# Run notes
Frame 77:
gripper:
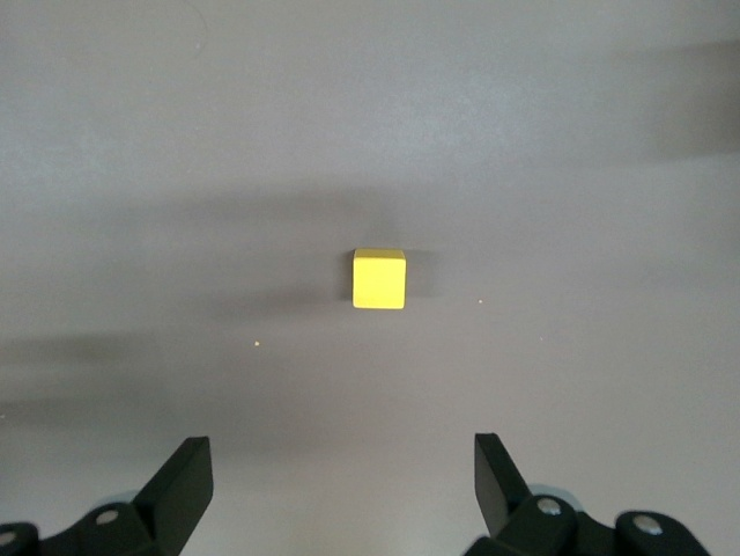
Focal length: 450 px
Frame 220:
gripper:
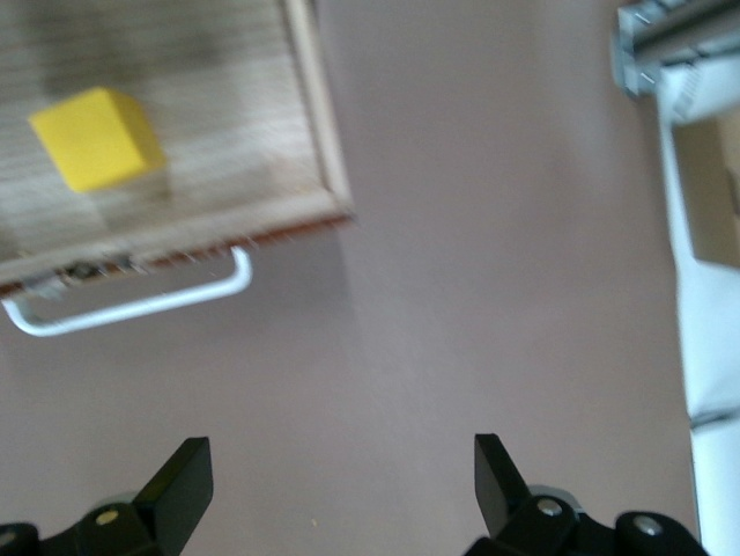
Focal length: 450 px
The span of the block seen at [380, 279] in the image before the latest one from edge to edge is 5 cm.
